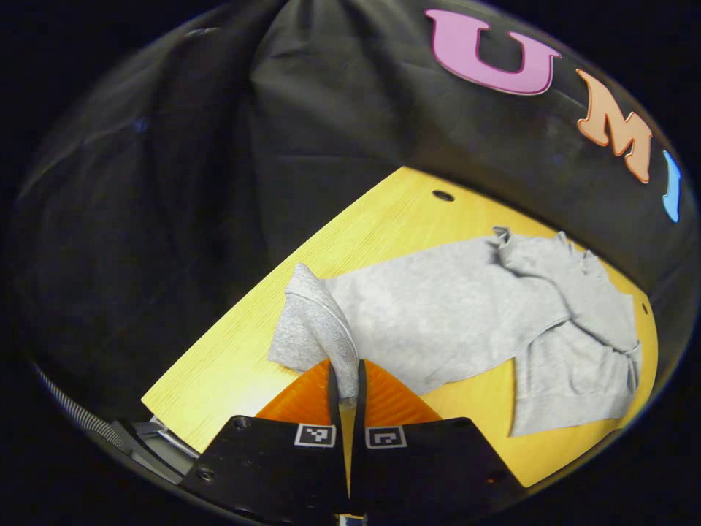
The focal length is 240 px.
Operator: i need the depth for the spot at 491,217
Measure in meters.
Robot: 0.420
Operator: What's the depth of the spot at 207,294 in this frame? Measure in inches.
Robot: 20.3
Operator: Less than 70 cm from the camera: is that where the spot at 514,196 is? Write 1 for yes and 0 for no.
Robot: 1
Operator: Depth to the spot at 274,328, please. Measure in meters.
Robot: 0.194
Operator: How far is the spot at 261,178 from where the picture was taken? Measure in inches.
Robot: 22.2
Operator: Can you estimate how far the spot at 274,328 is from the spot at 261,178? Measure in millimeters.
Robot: 523
